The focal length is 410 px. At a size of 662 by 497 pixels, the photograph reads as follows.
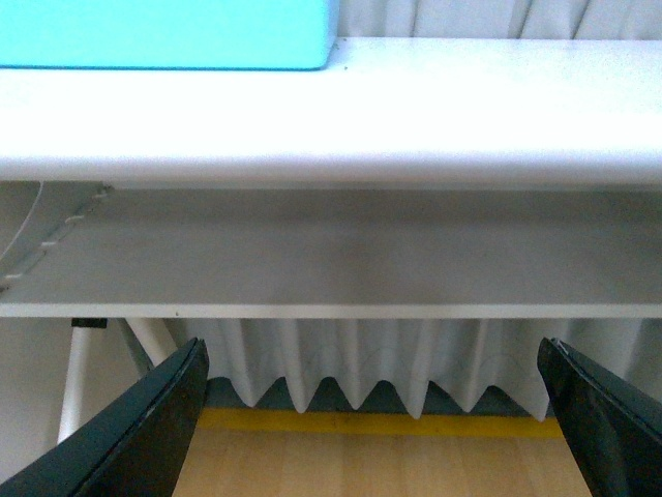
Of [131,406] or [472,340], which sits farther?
[472,340]

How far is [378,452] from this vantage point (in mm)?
820

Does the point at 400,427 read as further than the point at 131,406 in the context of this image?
Yes

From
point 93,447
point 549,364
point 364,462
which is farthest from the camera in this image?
point 364,462

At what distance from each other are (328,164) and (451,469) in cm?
79.3

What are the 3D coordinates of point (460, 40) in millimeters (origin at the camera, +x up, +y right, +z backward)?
(273, 167, -524)

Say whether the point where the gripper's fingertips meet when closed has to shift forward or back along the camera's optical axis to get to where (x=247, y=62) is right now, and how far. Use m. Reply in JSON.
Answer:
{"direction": "forward", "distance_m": 0.183}

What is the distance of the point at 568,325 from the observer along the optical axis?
827 mm

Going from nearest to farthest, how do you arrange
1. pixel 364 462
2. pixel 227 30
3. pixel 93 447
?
1. pixel 93 447
2. pixel 227 30
3. pixel 364 462

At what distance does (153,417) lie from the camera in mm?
74

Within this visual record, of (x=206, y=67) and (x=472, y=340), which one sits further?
(x=472, y=340)

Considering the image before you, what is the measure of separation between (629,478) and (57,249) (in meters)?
0.542

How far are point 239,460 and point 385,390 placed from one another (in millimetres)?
326

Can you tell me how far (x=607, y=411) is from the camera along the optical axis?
0.254 ft

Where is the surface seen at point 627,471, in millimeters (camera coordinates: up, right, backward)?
(-39, 54, -74)

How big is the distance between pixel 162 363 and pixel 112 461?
0.080 feet

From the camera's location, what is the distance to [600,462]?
0.263 ft

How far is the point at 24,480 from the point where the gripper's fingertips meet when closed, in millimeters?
69

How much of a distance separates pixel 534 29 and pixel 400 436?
2.420ft

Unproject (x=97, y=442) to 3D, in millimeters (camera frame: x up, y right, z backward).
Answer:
(-30, -37, -66)

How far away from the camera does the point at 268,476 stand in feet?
2.595

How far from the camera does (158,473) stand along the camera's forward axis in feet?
0.255

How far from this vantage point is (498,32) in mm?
532

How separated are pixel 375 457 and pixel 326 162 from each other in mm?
774

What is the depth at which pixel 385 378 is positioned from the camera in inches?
32.23

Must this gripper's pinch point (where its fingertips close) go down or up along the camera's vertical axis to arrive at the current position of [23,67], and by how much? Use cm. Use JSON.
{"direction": "up", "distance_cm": 15.8}

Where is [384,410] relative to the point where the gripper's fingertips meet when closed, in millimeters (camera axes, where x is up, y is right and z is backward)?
(-306, 104, -764)
